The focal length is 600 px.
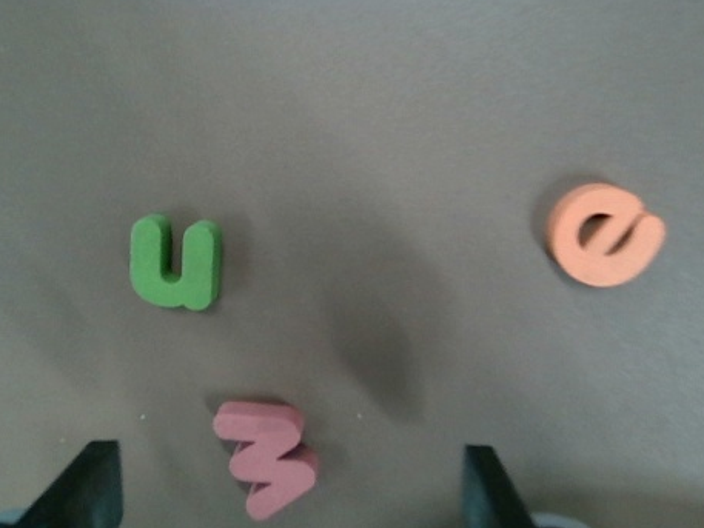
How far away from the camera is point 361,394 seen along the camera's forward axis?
17.5cm

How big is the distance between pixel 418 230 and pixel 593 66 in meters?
0.06

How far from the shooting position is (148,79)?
0.510 feet

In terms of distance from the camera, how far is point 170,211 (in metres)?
0.16

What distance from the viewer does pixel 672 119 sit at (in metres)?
0.15

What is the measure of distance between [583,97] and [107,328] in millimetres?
146

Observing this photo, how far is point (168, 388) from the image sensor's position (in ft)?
0.58

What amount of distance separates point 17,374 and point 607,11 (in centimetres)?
19.4

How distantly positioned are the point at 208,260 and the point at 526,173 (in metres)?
0.09

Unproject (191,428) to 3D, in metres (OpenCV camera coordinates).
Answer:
(-0.049, 0.050, 0.181)

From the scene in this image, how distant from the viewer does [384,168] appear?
0.518 ft

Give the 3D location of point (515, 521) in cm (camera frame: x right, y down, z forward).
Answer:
(3.2, 5.0, 11.7)

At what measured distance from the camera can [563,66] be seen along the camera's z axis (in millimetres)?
149

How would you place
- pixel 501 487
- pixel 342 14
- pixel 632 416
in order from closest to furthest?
1. pixel 501 487
2. pixel 342 14
3. pixel 632 416

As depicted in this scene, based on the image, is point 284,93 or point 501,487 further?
point 284,93

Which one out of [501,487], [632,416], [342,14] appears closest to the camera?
[501,487]

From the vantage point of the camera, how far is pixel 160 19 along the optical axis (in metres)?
0.15

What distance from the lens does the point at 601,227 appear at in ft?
0.50

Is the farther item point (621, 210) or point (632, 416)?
point (632, 416)

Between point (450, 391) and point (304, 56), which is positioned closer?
point (304, 56)

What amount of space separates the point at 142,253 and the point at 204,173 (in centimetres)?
2.8

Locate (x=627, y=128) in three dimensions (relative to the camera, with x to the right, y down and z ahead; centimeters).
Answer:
(7.0, -3.5, 15.2)

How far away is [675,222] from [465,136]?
0.06m
